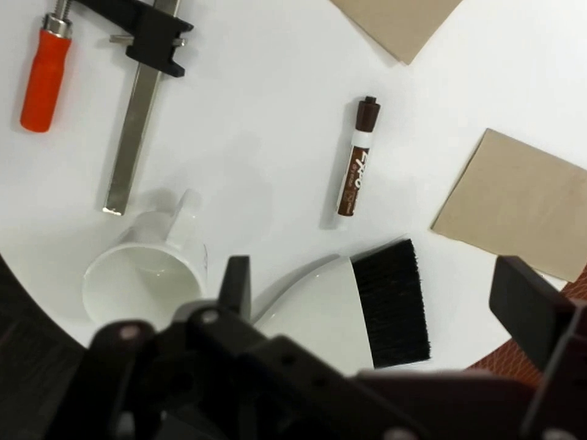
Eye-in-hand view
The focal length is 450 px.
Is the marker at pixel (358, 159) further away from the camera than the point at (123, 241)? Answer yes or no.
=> yes
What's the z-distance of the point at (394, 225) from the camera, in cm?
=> 43.8 cm
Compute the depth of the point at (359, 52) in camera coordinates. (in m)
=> 0.370 m
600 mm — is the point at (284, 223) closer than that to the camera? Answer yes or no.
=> yes
